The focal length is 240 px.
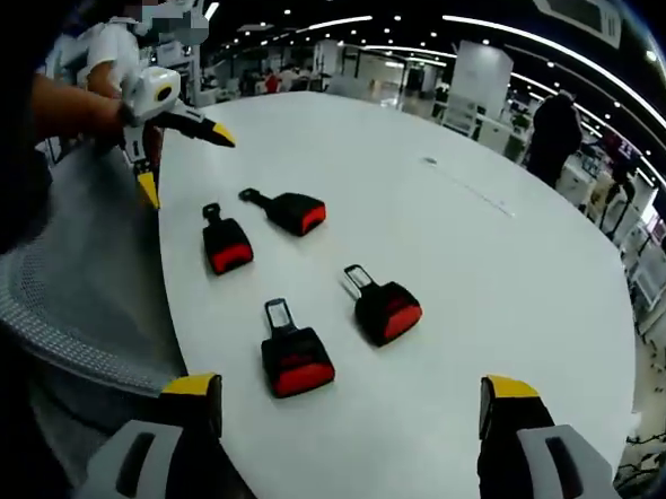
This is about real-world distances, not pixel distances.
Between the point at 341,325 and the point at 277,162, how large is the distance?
376 mm

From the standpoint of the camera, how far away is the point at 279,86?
399.7 cm

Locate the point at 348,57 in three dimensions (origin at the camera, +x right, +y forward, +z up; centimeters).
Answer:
(26.6, 369.8, 393.3)

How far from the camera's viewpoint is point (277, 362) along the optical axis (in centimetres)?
15.4

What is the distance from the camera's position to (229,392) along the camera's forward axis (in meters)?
0.155

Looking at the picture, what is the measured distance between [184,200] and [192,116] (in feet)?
0.504

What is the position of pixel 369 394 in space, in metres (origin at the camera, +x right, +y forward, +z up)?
(0.029, 0.164, -0.115)

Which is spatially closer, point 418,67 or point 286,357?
point 286,357

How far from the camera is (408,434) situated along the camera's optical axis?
13.8 cm

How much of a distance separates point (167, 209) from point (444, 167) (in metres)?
0.595

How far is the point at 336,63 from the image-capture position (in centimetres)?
381.2

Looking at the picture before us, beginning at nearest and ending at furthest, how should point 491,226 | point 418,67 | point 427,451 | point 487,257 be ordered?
point 427,451
point 487,257
point 491,226
point 418,67

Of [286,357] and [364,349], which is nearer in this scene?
[286,357]

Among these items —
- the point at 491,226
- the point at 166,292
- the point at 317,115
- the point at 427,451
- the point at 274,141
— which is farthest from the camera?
the point at 317,115

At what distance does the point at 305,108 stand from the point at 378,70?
14.065 ft

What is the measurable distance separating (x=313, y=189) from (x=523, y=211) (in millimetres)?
469

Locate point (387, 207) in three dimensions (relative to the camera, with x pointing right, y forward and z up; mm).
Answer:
(84, 358, 66)

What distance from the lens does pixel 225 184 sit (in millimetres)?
391

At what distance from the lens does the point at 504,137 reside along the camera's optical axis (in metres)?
2.327

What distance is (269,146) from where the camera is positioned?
1.762 feet

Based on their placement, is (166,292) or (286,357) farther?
(166,292)

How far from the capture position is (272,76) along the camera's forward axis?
12.616 feet

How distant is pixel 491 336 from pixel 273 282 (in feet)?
0.790
